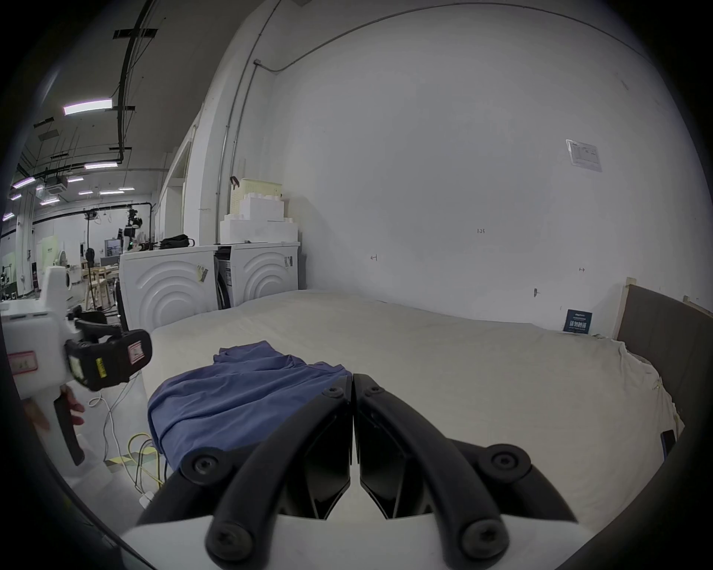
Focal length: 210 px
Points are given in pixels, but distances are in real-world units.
Any idea how far the spot at pixel [510, 339] is from the spot at pixel [397, 314]?
~53.7 cm
Are the camera and the spot at pixel [430, 220] less than 50 cm apart?
no
Estimate depth: the spot at pixel [397, 314].
~101.2 cm
From the camera's point of view, which is nearer: the spot at pixel [430, 327] or the spot at pixel [340, 183]?
the spot at pixel [430, 327]
What's the camera depth reading for the spot at pixel [211, 241]?
~166.7 cm
